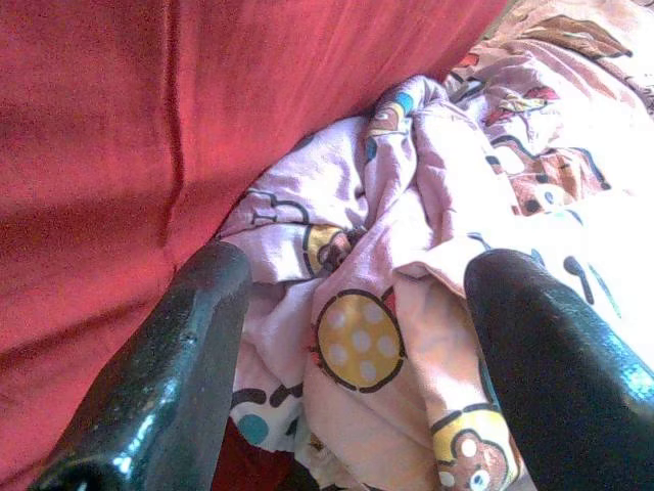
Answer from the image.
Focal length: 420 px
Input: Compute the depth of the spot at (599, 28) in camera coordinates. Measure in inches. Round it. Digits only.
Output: 31
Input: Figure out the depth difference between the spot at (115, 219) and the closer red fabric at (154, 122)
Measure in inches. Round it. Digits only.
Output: 1
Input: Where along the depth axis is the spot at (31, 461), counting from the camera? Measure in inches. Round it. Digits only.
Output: 9
